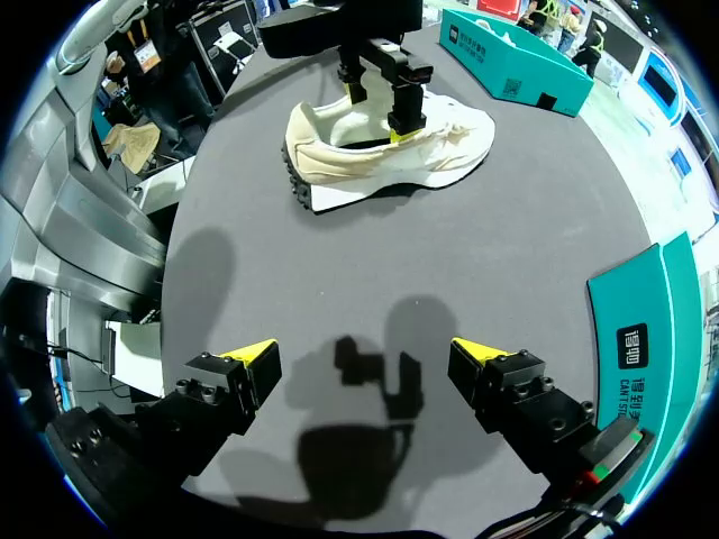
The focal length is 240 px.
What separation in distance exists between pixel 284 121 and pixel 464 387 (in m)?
0.446

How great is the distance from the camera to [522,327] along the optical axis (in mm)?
220

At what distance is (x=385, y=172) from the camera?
25.6 centimetres

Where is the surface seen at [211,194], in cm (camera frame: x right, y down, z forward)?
(-24.2, -10.0, 31.3)

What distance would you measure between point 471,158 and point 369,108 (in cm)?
14.1

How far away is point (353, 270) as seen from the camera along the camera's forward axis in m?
0.257

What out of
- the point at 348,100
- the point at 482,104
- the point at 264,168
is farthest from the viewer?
the point at 482,104

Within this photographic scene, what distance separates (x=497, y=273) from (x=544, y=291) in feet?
0.244

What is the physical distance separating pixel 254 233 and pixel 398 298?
194mm

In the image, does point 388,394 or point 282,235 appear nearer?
point 388,394

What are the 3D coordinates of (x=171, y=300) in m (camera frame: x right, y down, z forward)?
(-0.277, 0.061, 0.255)

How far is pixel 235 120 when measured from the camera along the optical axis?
38.1 cm

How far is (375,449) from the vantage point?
0.613ft

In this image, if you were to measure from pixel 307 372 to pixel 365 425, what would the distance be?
0.082m

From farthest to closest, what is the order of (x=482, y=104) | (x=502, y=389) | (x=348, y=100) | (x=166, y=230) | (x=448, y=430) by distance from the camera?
(x=166, y=230) > (x=482, y=104) > (x=348, y=100) > (x=448, y=430) > (x=502, y=389)

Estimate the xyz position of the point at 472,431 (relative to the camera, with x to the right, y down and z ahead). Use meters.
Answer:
(0.115, 0.186, 0.185)

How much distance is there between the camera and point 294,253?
26.8 centimetres

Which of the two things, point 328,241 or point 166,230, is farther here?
point 166,230

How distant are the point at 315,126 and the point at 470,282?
0.240 meters

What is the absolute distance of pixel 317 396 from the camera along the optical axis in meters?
0.211

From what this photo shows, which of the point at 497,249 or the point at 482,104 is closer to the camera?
the point at 497,249

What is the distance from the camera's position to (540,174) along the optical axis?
11.49 inches

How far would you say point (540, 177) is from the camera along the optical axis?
0.949ft
